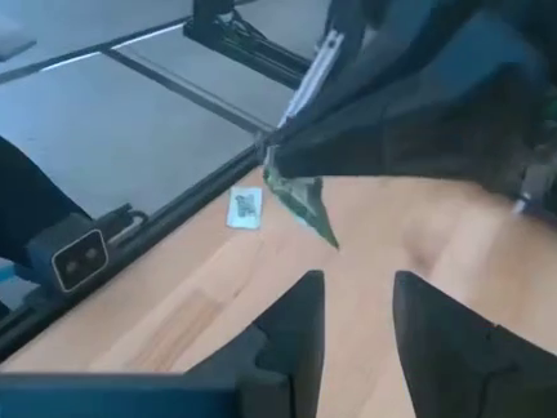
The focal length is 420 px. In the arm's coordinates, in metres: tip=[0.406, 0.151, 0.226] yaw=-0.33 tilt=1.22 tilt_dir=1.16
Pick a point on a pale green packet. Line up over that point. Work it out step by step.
Pale green packet: at (298, 192)
Going straight down, the gripper lands: below the picture
Offset right in the picture ~ -0.017 m
Offset up in the picture ~ 0.046 m
Picture right, in the arm's axes = (cos(yaw), sin(yaw)) = (cos(-0.33), sin(-0.33)) = (0.946, -0.324)
Picture up, in the arm's axes = (-sin(yaw), cos(yaw)) = (0.324, 0.946)
Move = offset right * picture right + offset up * picture up = -0.017 * (0.946, -0.324) + 0.046 * (0.324, 0.946) = (-0.001, 0.049) m
Target = tip + move = (0.406, 0.151) + (-0.001, 0.049) = (0.405, 0.200) m
Distance to move = sqrt((-0.001)**2 + 0.049**2) = 0.049 m
Lined up to begin with (within 0.02 m)? 0.049 >= 0.02, so no
